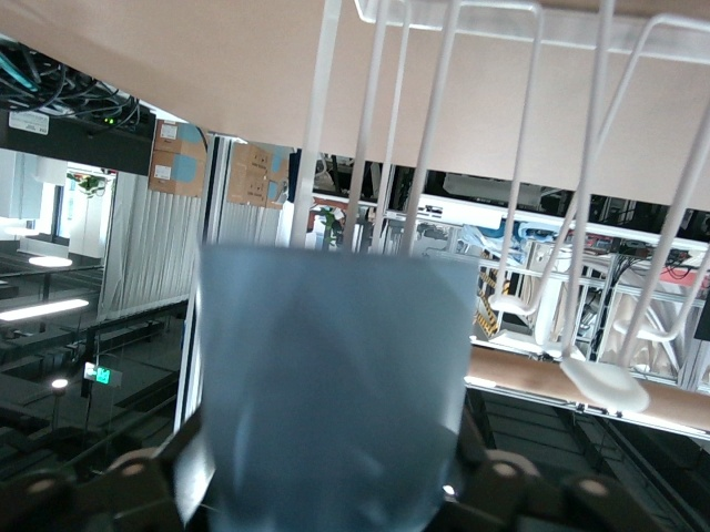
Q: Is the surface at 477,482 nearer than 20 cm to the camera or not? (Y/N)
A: Y.
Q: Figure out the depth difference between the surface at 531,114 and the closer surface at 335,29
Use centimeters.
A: 11.8 cm behind.
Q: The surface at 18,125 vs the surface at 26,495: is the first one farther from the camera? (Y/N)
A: Y.
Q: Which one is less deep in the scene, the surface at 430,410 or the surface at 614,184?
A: the surface at 430,410
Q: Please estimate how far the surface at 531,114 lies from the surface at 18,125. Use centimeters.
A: It comes to 73.6 cm.
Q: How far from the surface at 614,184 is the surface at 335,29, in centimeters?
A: They're about 55.3 cm apart.
